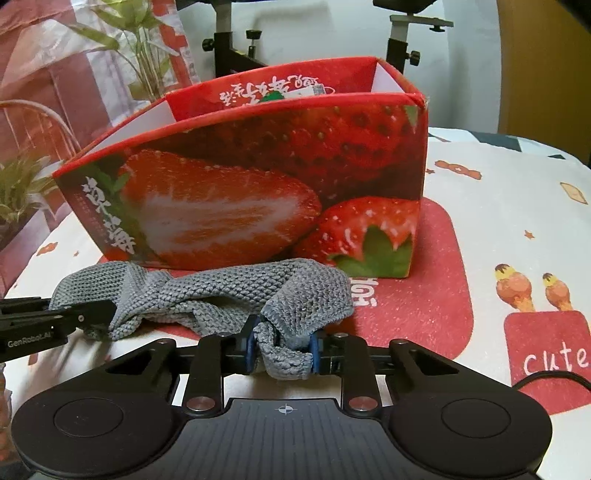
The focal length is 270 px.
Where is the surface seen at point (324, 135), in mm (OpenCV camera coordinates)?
(20, -59, 123)

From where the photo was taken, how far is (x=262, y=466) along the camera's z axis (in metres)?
0.040

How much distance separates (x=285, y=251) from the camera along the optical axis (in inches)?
7.43

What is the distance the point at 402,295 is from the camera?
0.579ft

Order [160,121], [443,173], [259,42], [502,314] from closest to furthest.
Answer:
[502,314]
[443,173]
[160,121]
[259,42]

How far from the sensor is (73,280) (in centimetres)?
18.4

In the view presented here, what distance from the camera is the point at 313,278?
13.5cm

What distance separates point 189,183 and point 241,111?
0.200 ft

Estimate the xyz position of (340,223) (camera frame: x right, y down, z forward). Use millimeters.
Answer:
(34, -21, 162)

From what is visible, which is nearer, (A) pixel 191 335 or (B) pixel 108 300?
(A) pixel 191 335

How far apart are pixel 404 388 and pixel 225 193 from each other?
0.142 m

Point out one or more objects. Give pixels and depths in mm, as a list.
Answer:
- box (258, 177): 150 mm
- red mat (424, 295): 171 mm
- leafy plant (140, 48): 495 mm
- cloth (221, 295): 152 mm

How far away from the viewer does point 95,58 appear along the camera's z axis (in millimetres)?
390

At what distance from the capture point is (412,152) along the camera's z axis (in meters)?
0.118

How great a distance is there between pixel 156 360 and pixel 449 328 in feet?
0.541

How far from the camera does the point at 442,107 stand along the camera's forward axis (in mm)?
901

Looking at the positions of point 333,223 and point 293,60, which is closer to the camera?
point 333,223

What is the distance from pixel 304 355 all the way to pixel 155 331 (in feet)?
0.431
